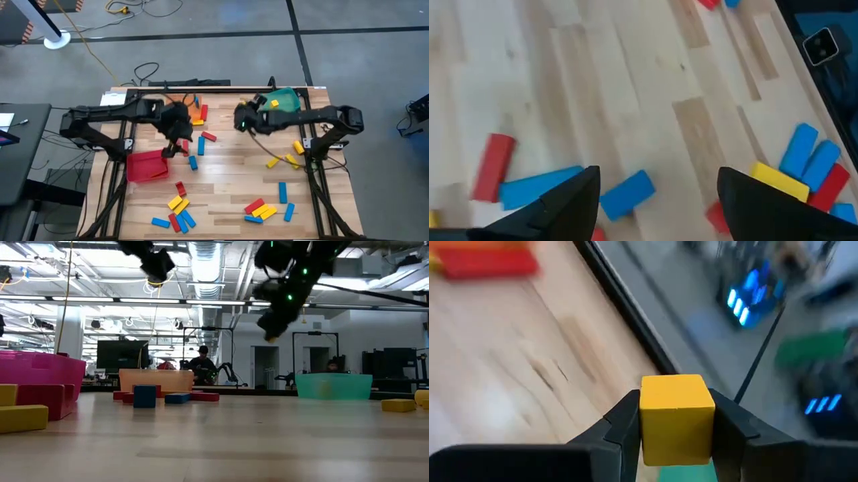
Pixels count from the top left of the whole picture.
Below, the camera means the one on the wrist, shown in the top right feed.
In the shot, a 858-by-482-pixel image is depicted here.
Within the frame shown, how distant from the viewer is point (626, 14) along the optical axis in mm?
385

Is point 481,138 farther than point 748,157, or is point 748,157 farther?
point 748,157

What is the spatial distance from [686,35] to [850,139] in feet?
0.937

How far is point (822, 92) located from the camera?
402 millimetres

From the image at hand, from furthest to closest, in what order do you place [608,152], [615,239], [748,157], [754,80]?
[754,80], [748,157], [608,152], [615,239]

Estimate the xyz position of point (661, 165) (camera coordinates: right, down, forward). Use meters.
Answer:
(0.022, 0.058, 0.328)

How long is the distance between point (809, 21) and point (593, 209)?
0.473m

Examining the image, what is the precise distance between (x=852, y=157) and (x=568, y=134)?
40.1cm

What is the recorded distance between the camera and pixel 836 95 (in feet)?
1.309

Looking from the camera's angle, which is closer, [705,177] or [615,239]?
[615,239]

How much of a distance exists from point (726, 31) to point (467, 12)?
36.8cm

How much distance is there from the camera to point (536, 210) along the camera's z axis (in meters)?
0.064

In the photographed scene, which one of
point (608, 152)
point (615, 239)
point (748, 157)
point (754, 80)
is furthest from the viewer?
point (754, 80)

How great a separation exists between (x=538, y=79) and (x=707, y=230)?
28.5cm

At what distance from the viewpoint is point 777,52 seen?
1.352 ft

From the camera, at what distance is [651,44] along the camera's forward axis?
377mm

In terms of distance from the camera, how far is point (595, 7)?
0.380 metres

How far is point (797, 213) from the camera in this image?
0.065 metres

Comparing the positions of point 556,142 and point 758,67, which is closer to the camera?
point 556,142

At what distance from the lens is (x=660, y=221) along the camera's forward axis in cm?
30.8

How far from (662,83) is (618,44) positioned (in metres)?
0.082

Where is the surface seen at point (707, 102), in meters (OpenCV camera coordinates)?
(0.088, -0.025, 0.365)

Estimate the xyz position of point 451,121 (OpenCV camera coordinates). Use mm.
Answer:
(-228, 1, 299)
